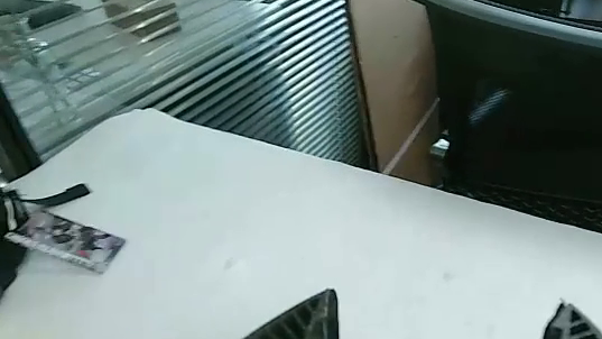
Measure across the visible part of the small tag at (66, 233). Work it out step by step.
Physical span ≈ 4.3 cm
Edge pixels: (59, 257), (71, 221)
Apparent span = √((71 − 59)² + (257 − 221)²) = 38 px
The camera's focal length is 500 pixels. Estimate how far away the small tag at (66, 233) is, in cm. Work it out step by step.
Distance = focal length × physical span ÷ apparent span = 500 × 4.3 ÷ 38 = 56.6 cm
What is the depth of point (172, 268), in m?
0.548
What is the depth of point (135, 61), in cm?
82.3
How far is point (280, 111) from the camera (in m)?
1.155
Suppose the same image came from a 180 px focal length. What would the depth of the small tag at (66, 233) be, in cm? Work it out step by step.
Distance = focal length × physical span ÷ apparent span = 180 × 4.3 ÷ 38 = 20.4 cm
